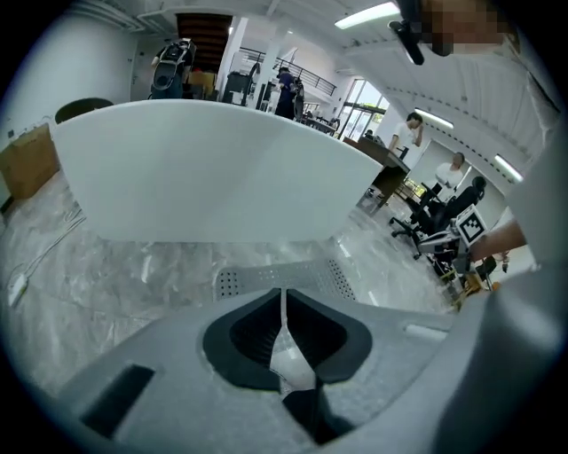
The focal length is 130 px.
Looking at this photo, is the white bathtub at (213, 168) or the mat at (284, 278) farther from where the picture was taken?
Of the white bathtub at (213, 168) and the mat at (284, 278), the camera is farther from the mat.
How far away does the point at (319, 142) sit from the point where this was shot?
The point at (319, 142) lies at roughly 392 mm from the camera.
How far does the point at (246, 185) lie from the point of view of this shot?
As far as I can tell, the point at (246, 185) is 439 mm from the camera.
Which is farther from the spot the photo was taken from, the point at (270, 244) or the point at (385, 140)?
Of the point at (270, 244) and the point at (385, 140), the more distant from the viewpoint is the point at (385, 140).
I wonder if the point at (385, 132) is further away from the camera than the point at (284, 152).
Yes.
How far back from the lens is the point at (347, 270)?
Along the camera's viewing axis, the point at (347, 270) is 749 mm out.
